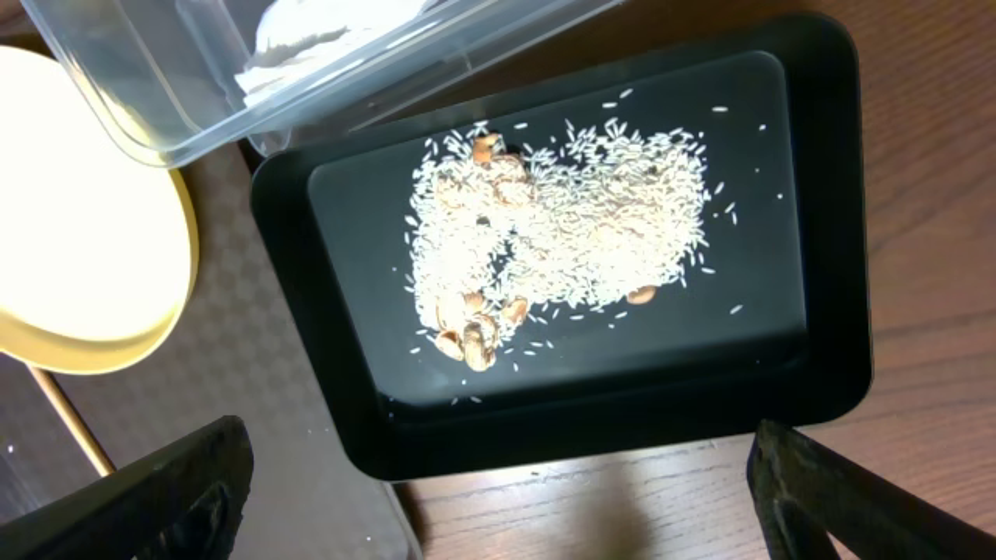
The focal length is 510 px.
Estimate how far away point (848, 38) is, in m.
0.19
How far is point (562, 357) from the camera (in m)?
0.29
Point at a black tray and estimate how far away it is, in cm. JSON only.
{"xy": [696, 371], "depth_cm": 28.5}
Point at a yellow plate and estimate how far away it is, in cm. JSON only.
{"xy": [98, 226], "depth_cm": 30.0}
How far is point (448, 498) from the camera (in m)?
0.34
